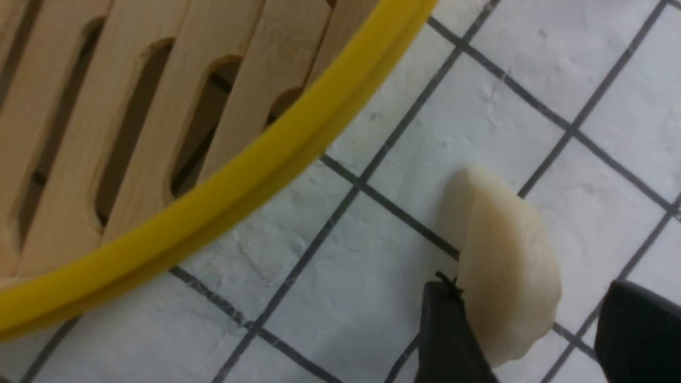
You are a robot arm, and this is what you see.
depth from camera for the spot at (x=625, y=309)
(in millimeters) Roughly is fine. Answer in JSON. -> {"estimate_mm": 105}
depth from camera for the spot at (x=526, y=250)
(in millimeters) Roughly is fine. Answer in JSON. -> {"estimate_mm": 127}
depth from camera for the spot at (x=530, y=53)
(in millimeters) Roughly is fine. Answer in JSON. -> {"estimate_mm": 147}
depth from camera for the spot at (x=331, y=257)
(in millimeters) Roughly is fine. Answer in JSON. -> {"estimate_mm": 142}
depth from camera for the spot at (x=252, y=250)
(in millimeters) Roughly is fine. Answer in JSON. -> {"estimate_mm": 140}
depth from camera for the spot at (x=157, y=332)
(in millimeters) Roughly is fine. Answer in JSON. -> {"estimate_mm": 137}
